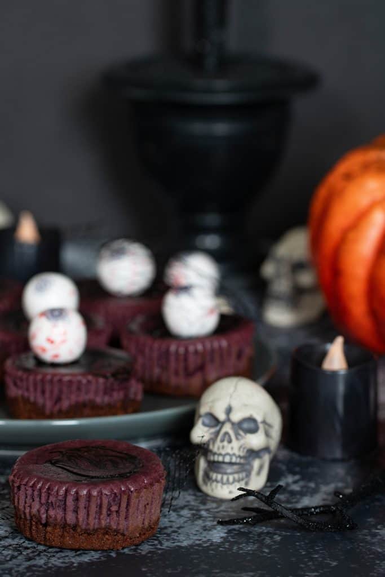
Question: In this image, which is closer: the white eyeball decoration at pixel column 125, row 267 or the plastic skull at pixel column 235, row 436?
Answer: the plastic skull

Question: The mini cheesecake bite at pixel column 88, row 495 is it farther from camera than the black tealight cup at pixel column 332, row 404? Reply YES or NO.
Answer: NO

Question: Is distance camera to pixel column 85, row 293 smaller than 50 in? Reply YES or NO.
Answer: YES

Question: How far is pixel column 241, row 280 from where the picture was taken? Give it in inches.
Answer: around 38.2 in

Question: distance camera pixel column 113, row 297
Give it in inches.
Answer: around 30.8 in

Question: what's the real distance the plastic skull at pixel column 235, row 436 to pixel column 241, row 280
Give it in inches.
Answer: around 13.2 in

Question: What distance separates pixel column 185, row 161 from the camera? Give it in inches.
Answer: around 36.8 in

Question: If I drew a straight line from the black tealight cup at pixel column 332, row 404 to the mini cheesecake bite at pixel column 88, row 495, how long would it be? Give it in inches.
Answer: around 5.4 in

